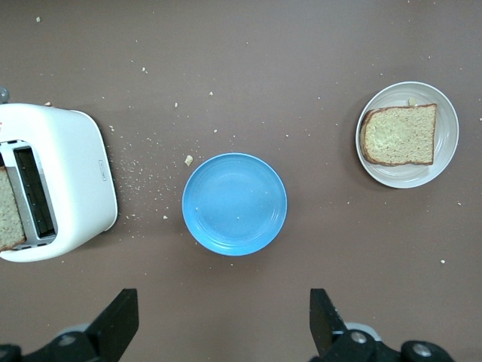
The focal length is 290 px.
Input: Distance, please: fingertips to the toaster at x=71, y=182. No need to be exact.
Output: 351 mm.
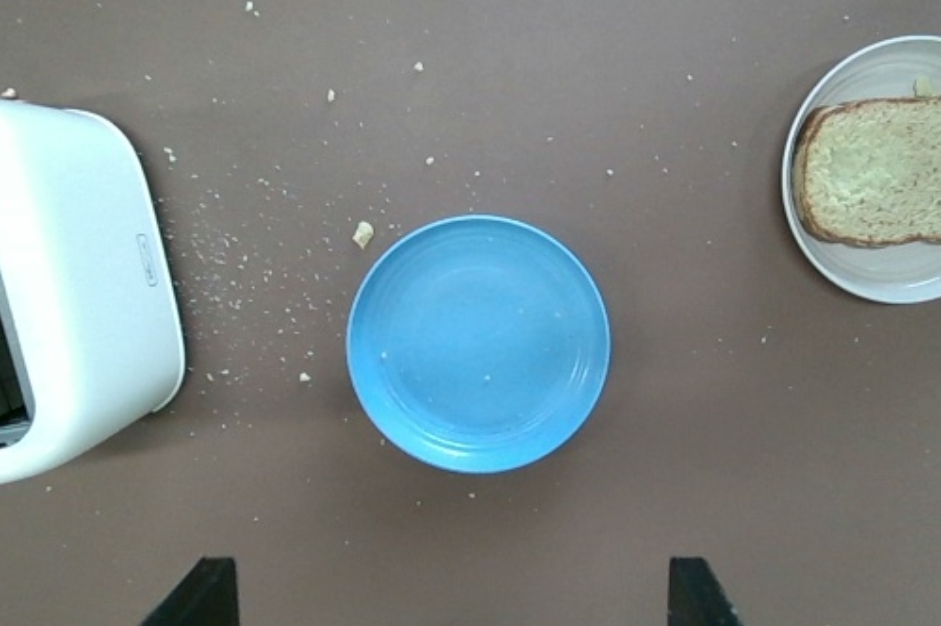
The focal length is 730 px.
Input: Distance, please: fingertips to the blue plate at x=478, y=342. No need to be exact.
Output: 406 mm.
